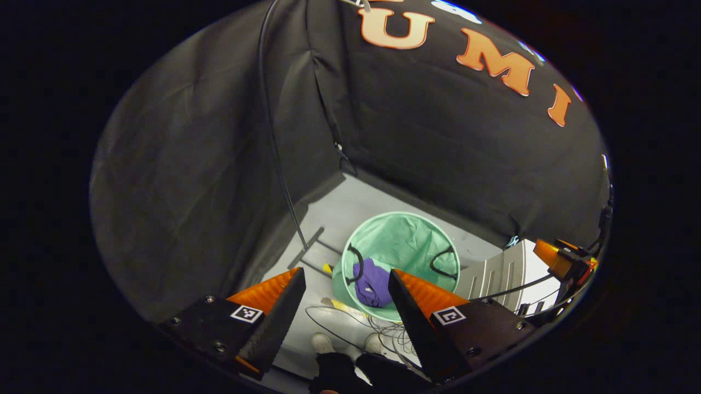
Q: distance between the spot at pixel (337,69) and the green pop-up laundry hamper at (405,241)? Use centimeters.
98.5 cm
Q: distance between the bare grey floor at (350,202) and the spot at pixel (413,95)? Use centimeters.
83.1 cm
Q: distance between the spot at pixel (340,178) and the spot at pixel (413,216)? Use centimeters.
76.9 cm
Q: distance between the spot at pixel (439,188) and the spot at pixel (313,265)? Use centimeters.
93.7 cm
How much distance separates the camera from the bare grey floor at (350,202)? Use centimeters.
115.3 cm
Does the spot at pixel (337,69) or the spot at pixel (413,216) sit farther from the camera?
the spot at pixel (337,69)
